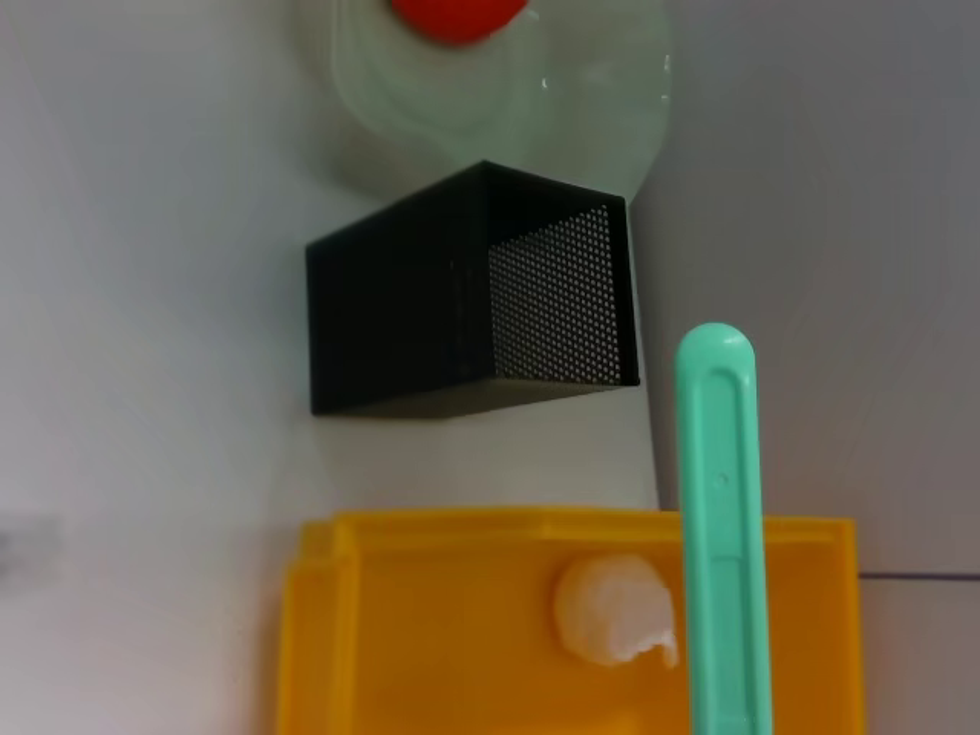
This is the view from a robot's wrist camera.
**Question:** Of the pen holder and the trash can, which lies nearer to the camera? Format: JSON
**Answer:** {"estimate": "pen holder"}

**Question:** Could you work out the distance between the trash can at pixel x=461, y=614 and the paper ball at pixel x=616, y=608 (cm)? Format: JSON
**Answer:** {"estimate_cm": 6.7}

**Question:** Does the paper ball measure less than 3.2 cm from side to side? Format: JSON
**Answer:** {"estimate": false}

